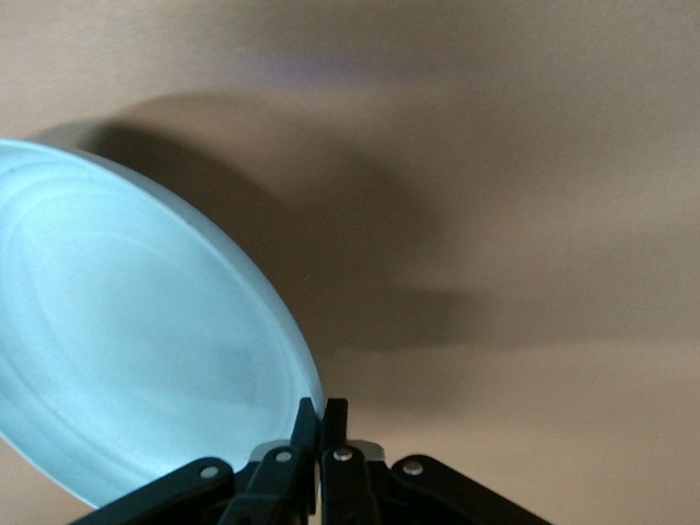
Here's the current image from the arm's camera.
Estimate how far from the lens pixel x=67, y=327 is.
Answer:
198 mm.
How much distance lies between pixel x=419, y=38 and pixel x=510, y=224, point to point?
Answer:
73 mm.
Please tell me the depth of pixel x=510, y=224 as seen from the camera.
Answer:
159 mm.
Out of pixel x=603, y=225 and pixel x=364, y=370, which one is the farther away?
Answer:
Pixel x=364, y=370.
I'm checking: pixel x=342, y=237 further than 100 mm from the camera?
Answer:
Yes.
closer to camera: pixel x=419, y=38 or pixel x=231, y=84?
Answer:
Pixel x=419, y=38.
